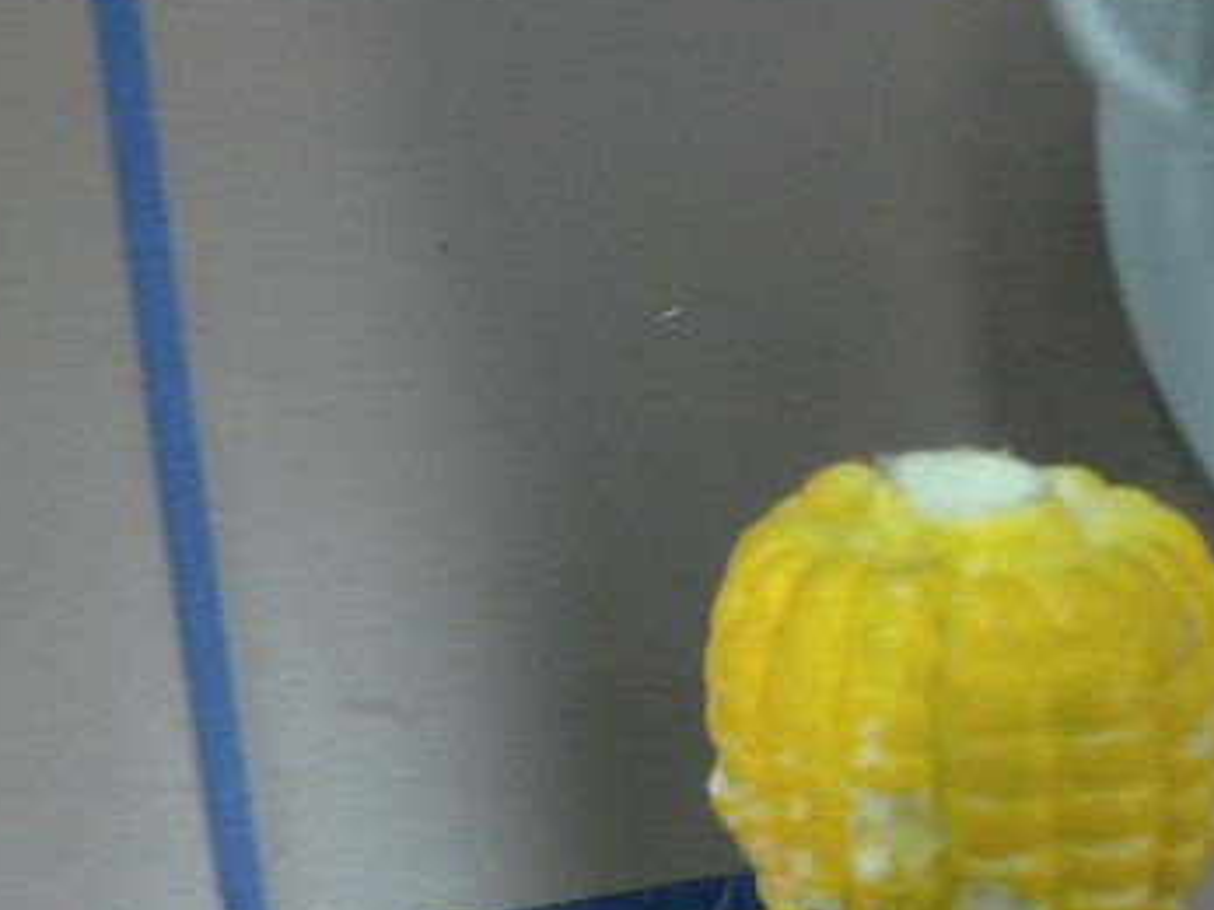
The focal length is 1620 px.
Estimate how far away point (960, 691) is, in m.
0.13
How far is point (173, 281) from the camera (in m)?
0.35
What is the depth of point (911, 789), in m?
0.14
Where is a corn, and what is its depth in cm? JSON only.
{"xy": [974, 722], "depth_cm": 13.3}
